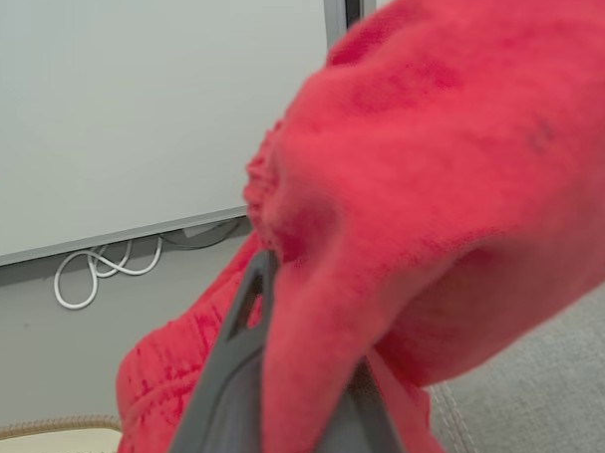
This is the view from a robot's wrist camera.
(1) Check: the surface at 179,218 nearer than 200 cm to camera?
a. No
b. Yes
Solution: b. Yes
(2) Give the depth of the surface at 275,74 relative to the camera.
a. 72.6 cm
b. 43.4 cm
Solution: a. 72.6 cm
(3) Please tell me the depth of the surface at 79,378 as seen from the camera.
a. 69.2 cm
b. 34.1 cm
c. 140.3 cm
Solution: a. 69.2 cm
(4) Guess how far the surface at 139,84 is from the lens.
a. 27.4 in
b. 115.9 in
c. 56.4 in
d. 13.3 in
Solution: a. 27.4 in
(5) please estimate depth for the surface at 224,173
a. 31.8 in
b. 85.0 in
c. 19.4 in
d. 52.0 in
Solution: a. 31.8 in
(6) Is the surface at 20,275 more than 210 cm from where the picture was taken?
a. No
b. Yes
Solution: a. No
